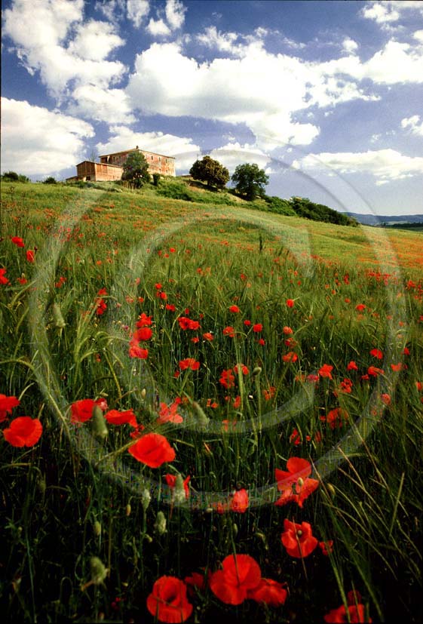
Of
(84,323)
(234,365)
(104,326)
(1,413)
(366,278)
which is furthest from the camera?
(366,278)

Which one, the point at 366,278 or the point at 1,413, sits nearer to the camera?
the point at 1,413

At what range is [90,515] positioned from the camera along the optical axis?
3.50ft

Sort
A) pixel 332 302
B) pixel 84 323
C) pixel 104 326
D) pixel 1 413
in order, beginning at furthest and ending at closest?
pixel 332 302 → pixel 104 326 → pixel 84 323 → pixel 1 413

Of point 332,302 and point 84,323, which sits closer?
point 84,323

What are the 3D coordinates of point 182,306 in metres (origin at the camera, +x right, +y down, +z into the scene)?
(-0.22, -0.04, 2.67)

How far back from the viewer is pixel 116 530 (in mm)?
1066

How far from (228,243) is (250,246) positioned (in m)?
0.41

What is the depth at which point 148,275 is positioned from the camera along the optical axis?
310cm

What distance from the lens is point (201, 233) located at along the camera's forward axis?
7.05 meters

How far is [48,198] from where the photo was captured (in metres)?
11.4

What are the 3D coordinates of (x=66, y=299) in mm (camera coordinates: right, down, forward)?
(-743, -62, 1864)

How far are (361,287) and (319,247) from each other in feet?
8.28

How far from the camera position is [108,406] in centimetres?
142

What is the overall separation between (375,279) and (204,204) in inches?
134

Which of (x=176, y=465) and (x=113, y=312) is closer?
(x=176, y=465)

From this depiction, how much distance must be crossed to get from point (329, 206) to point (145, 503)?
2934 mm

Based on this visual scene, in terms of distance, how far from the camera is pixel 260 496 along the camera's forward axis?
124 centimetres

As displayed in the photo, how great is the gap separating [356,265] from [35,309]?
4854 millimetres

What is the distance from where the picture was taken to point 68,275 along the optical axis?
2955 mm

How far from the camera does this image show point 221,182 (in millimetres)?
3523

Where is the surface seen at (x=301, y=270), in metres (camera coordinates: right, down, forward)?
(1.12, -0.52, 4.52)

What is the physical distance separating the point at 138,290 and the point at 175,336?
2.52 ft
